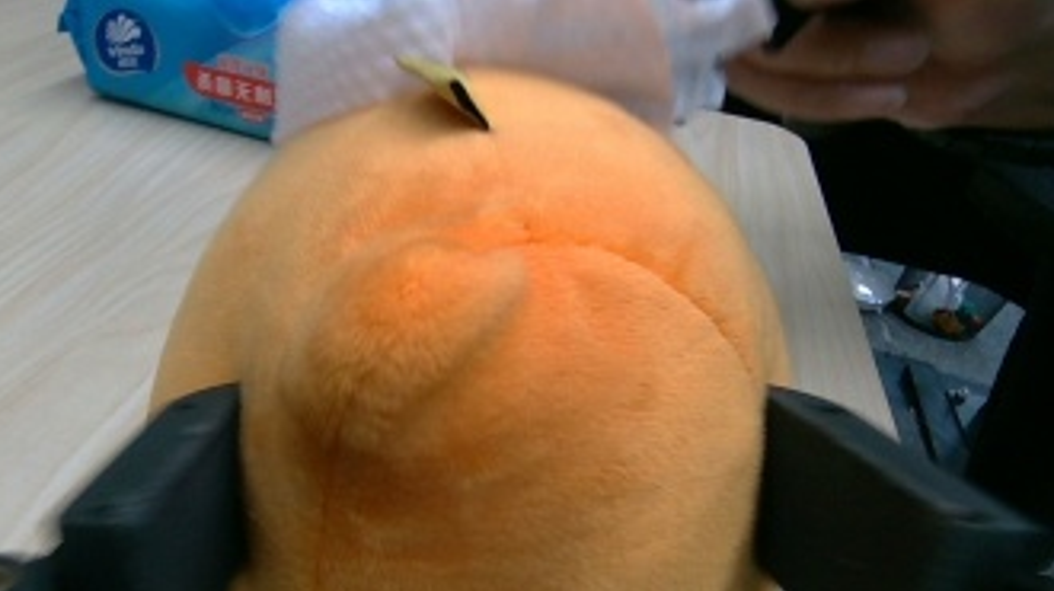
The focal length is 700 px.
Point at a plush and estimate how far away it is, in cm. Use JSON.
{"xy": [477, 445], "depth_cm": 7.0}
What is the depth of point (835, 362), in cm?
25.0
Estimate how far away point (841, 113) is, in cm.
20.0
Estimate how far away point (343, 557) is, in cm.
7.4
